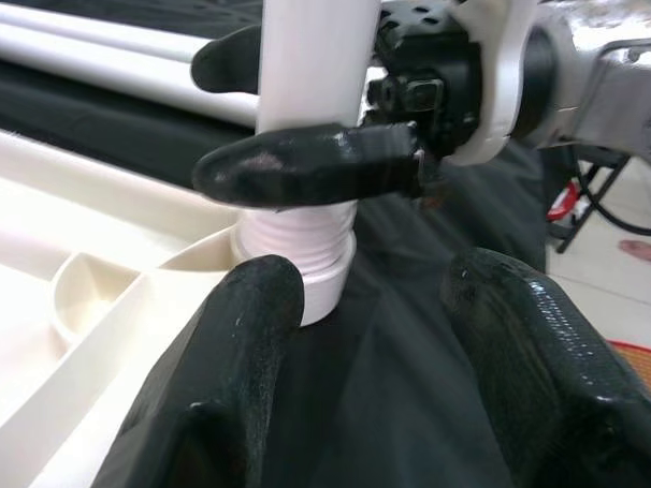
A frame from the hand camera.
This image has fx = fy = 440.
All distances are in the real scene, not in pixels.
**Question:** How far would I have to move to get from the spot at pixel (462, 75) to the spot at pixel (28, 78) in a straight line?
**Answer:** 29.3 centimetres

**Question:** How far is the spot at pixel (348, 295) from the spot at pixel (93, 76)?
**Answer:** 22.0 centimetres

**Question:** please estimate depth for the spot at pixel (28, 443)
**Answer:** 11.7 centimetres

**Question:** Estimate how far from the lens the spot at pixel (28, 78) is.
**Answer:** 29.6 centimetres

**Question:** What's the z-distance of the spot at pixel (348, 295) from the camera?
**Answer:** 20.5 centimetres

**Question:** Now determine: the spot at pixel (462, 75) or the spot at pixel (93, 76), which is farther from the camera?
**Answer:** The spot at pixel (93, 76)

